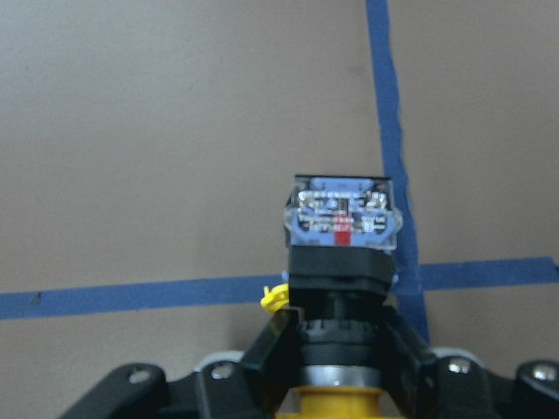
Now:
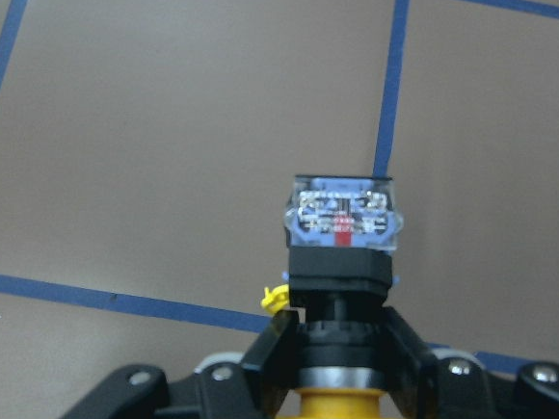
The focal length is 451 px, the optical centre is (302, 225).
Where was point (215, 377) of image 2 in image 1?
on the gripper
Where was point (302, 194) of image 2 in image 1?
moved
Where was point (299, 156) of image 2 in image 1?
[265, 50]
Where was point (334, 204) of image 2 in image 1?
moved
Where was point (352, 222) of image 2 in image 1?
moved
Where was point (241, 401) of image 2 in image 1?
on the gripper
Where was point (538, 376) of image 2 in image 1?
on the gripper
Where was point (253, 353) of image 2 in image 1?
on the gripper
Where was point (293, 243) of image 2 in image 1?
moved
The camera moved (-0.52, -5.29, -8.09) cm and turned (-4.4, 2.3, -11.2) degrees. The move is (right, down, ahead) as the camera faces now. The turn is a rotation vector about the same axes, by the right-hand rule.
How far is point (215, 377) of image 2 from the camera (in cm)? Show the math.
Match in image 1: it moves with the camera, so can't triangulate
Depth ≈ 10.7 cm
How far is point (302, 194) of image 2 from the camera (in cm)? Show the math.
Match in image 1: it moved, so can't triangulate
Depth ≈ 14.8 cm
